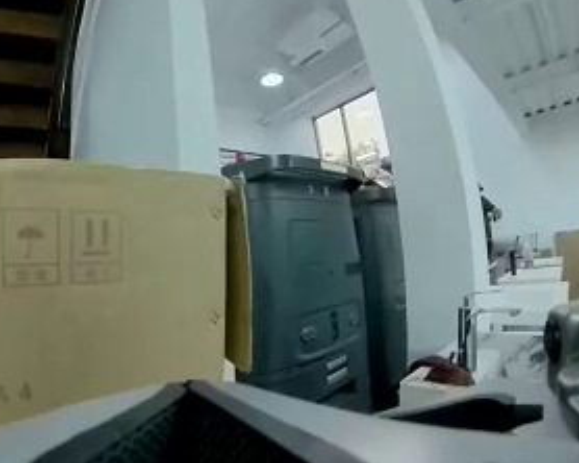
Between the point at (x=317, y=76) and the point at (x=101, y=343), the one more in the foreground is the point at (x=101, y=343).
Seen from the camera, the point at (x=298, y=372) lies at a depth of 81.8 centimeters.
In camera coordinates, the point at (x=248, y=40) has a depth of 488.6 centimeters.
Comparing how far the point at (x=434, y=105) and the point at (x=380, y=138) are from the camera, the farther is the point at (x=380, y=138).
